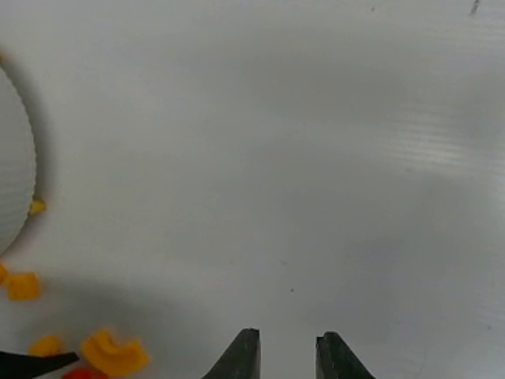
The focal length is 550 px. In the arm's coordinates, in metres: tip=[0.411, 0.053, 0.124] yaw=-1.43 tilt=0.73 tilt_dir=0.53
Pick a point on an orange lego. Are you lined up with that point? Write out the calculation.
Orange lego: at (117, 360)
Going straight down, the gripper lands at: (378, 254)
Gap right in the image ≈ -0.156 m
Gap up in the image ≈ -0.073 m
Image right, in the arm's axes = (cos(yaw), sin(yaw)) = (cos(-1.43), sin(-1.43)) = (0.140, -0.990)
Image up, in the arm's axes = (-sin(yaw), cos(yaw)) = (0.990, 0.140)
Move = gap right × image right + gap up × image up = -0.156 × (0.140, -0.990) + (-0.073) × (0.990, 0.140) = (-0.094, 0.144) m
Target = tip + move = (0.411, 0.053) + (-0.094, 0.144) = (0.317, 0.197) m
Length of the move = √((-0.094)² + 0.144²) = 0.172 m
Lined up (within 0.02 m)? 0.172 ≥ 0.02, so no
